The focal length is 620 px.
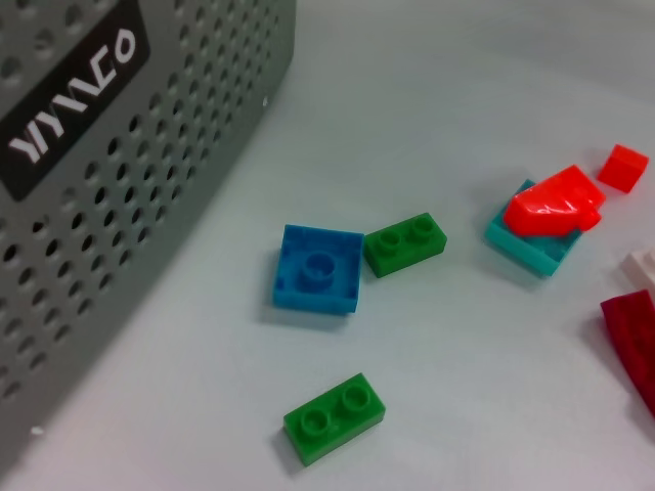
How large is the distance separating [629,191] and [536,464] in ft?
0.45

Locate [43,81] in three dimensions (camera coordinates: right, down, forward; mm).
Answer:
(-61, -37, 139)

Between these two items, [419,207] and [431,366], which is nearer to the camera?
[431,366]

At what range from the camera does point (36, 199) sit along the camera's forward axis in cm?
15.2

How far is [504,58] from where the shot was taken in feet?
1.09

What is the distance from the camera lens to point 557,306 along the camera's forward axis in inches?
9.66

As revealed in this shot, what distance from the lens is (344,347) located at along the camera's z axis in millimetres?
230

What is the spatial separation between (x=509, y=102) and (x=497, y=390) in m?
0.15

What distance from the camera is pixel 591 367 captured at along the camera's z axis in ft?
0.76

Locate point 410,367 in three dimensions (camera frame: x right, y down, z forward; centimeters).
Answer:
(3.3, 4.3, 22.7)

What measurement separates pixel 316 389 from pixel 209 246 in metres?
0.07

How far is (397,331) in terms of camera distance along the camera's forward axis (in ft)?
0.77

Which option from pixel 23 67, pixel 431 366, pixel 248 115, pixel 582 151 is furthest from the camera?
pixel 582 151

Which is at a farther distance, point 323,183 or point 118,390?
point 323,183

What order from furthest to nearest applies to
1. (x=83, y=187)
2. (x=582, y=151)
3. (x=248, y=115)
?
(x=582, y=151) > (x=248, y=115) > (x=83, y=187)

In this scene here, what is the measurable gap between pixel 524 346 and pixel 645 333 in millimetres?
42

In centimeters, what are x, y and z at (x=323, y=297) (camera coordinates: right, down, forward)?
(0.1, 1.7, 22.7)

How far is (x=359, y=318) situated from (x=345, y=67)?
0.481 ft

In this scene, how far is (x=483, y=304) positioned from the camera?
0.24 m

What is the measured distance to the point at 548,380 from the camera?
22.7 cm

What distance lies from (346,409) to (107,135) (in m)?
0.11

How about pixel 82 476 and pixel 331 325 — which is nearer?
pixel 82 476

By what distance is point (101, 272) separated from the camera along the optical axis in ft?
0.63
